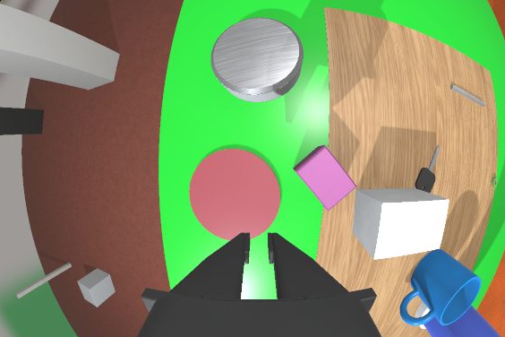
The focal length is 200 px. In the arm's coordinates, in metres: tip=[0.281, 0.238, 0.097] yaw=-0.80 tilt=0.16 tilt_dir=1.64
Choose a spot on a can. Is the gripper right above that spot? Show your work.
Can: pixel (258, 59)
Where the gripper would land: (268, 207)
Offset right in the image ≈ -0.006 m
Offset up in the image ≈ 0.136 m
Image right, in the arm's axes = (cos(yaw), sin(yaw)) = (cos(-0.80), sin(-0.80)) = (0.697, -0.717)
Image up, in the arm's axes = (-sin(yaw), cos(yaw)) = (0.717, 0.697)
Move = offset right * image right + offset up * image up = -0.006 * (0.697, -0.717) + 0.136 * (0.717, 0.697) = (0.093, 0.099) m
Goal = tip + move = (0.281, 0.238) + (0.093, 0.099) = (0.374, 0.337) m
Length of the move = sqrt(0.093^2 + 0.099^2) = 0.136 m
Lined up (within 0.02 m)? 0.136 >= 0.02, so no
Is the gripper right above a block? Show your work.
Block: pixel (325, 177)
Where the gripper would land: (268, 207)
Offset right in the image ≈ 0.048 m
Offset up in the image ≈ 0.035 m
Image right, in the arm's axes = (cos(yaw), sin(yaw)) = (cos(-0.80), sin(-0.80)) = (0.697, -0.717)
Image up, in the arm's axes = (-sin(yaw), cos(yaw)) = (0.717, 0.697)
Move = offset right * image right + offset up * image up = 0.048 * (0.697, -0.717) + 0.035 * (0.717, 0.697) = (0.059, -0.010) m
Goal = tip + move = (0.281, 0.238) + (0.059, -0.010) = (0.340, 0.228) m
Length of the move = sqrt(0.059^2 + (-0.010)^2) = 0.060 m
Lined up (within 0.02 m)? 0.060 >= 0.02, so no
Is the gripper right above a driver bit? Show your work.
Driver bit: pixel (465, 94)
Where the gripper would land: (268, 207)
Offset right in the image ≈ 0.267 m
Offset up in the image ≈ 0.150 m
Image right, in the arm's axes = (cos(yaw), sin(yaw)) = (cos(-0.80), sin(-0.80)) = (0.697, -0.717)
Image up, in the arm's axes = (-sin(yaw), cos(yaw)) = (0.717, 0.697)
Move = offset right * image right + offset up * image up = 0.267 * (0.697, -0.717) + 0.150 * (0.717, 0.697) = (0.294, -0.087) m
Goal = tip + move = (0.281, 0.238) + (0.294, -0.087) = (0.575, 0.151) m
Length of the move = sqrt(0.294^2 + (-0.087)^2) = 0.307 m
Lined up (within 0.02 m)? 0.307 >= 0.02, so no
